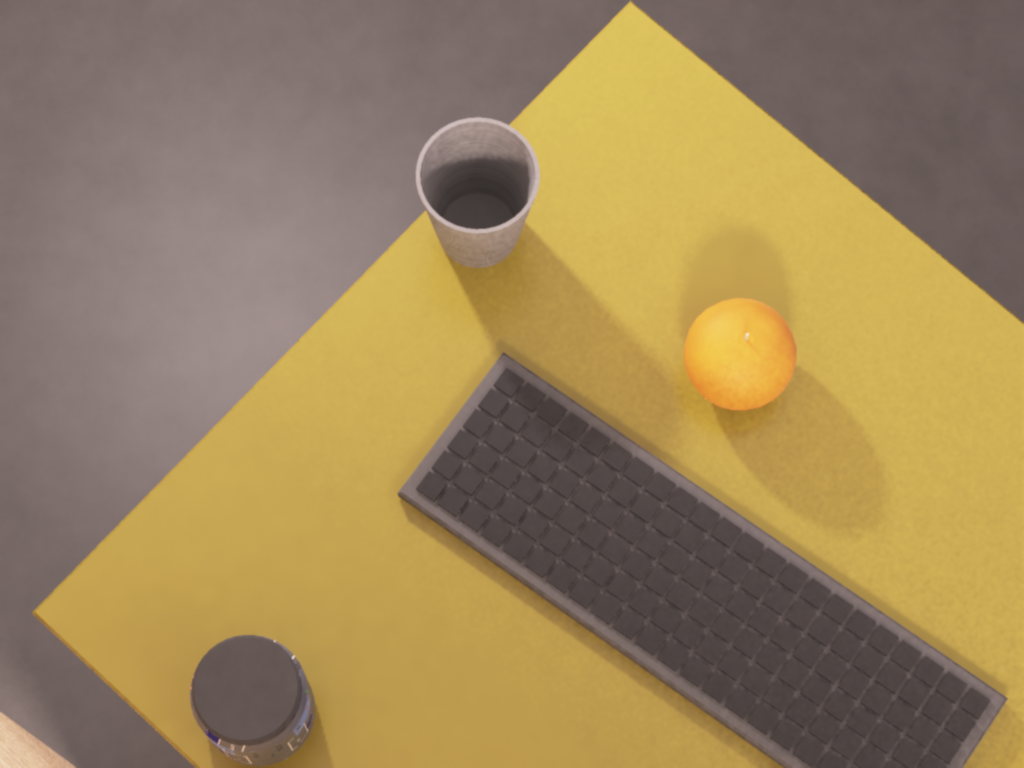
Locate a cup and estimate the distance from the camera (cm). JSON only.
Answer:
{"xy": [477, 188], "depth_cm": 171.8}

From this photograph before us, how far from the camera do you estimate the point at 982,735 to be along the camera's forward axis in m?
1.606

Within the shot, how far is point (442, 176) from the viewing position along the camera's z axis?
1.676 metres

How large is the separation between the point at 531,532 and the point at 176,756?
2.877 ft

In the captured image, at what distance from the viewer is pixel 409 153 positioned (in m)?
2.580

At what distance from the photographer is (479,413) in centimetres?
166.3

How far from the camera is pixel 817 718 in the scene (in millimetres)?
1604

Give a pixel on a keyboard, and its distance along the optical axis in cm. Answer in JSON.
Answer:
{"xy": [691, 587], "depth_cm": 163.2}

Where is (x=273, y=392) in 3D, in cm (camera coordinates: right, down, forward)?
(-17.4, 0.6, 168.3)

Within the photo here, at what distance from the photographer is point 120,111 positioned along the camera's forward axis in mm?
2590

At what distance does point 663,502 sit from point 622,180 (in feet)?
0.831

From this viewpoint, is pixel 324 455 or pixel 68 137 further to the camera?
pixel 68 137

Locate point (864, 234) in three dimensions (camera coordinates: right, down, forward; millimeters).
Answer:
(263, -112, 1724)

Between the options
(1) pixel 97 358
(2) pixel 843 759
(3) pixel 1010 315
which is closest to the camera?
(2) pixel 843 759

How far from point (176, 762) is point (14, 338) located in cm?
49.8

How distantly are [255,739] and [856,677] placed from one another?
42.2 centimetres

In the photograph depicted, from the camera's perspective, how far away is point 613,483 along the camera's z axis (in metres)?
1.653

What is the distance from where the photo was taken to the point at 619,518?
1646 millimetres

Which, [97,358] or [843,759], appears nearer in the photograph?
[843,759]
